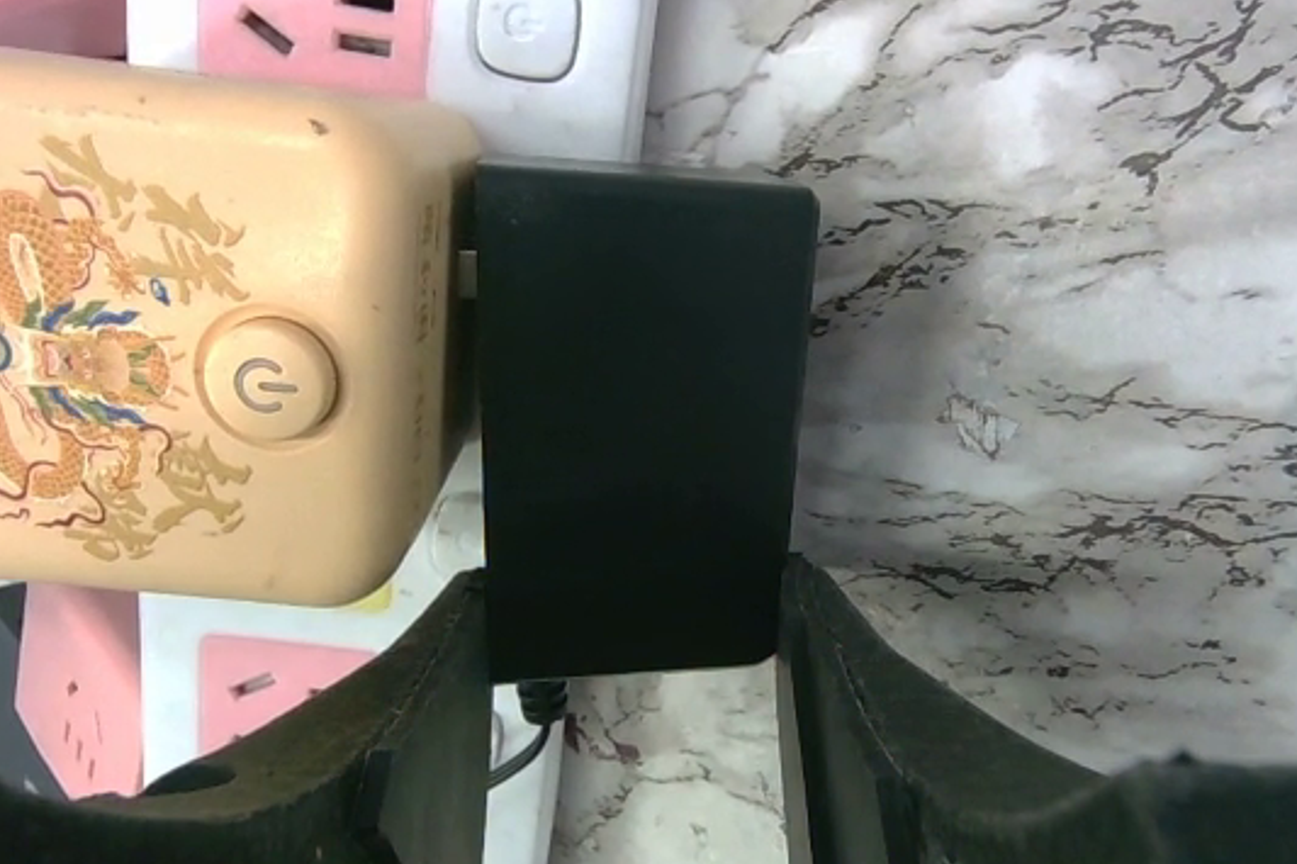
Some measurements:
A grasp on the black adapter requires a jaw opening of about 42 millimeters.
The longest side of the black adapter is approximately 70 millimeters.
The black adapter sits 122 millimeters from the camera.
